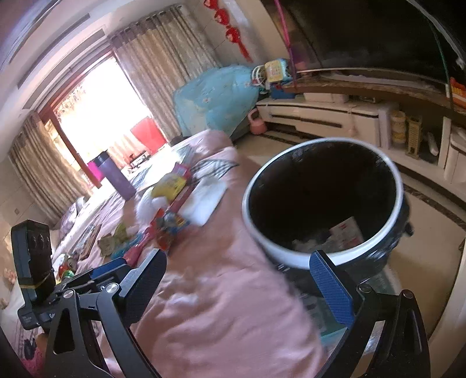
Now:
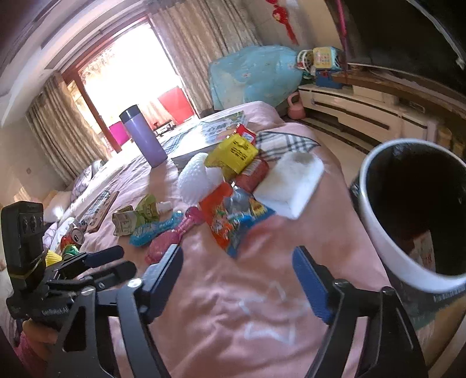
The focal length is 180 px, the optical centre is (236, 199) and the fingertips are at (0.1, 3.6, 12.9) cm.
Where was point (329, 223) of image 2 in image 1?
[222, 225]
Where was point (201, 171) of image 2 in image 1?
[149, 202]
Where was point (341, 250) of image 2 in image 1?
[226, 242]
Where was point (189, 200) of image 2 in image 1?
[145, 223]
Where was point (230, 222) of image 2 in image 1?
[164, 234]
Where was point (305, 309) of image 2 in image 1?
[203, 281]
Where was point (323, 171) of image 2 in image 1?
[225, 188]
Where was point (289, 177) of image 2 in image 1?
[196, 198]
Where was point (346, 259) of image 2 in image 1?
[228, 248]
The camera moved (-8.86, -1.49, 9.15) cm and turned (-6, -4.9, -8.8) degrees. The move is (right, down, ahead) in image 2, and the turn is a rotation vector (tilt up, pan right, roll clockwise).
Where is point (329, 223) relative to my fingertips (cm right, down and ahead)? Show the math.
Match in image 1: (222, 225)
Lens distortion: too large to triangulate
Estimated depth ≈ 15.3 cm
Right of the camera ≈ 8.8 cm
Down from the camera ≈ 2.2 cm
Offset = (right, down, depth) - fingertips = (8.8, 2.2, 15.3) - (0.1, 3.6, 12.9) = (8.7, -1.4, 2.4) cm
Between the fingers? no
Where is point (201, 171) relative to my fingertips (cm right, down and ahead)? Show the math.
Match in image 1: (149, 202)
Lens distortion: too large to triangulate
Estimated depth ≈ 23.0 cm
Right of the camera = (x - centre x) · depth / focal length = (201 - 236) · 23.0 / 180 = -4.5 cm
Down from the camera = (y - centre y) · depth / focal length = (171 - 199) · 23.0 / 180 = -3.6 cm
Offset = (right, down, depth) - fingertips = (-4.5, -3.6, 23.0) - (0.1, 3.6, 12.9) = (-4.6, -7.2, 10.1) cm
Between the fingers? no
